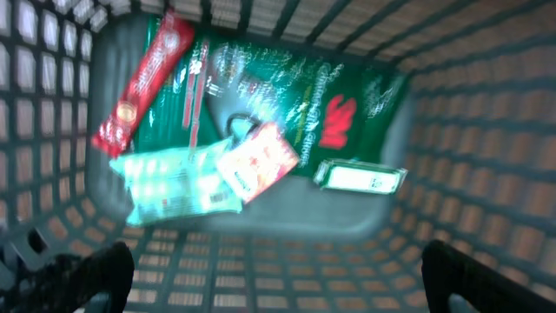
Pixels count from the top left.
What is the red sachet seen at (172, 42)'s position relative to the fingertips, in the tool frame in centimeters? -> 10.5 centimetres left, 5.2 centimetres up, 22.6 centimetres forward
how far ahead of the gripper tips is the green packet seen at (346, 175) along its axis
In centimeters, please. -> 20.7 centimetres
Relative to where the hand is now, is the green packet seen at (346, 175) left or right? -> right
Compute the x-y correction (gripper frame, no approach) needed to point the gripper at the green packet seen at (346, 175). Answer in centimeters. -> 7.5 centimetres right, 8.7 centimetres down
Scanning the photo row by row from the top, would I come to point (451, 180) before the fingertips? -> yes
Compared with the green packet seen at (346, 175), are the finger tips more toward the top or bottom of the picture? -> bottom
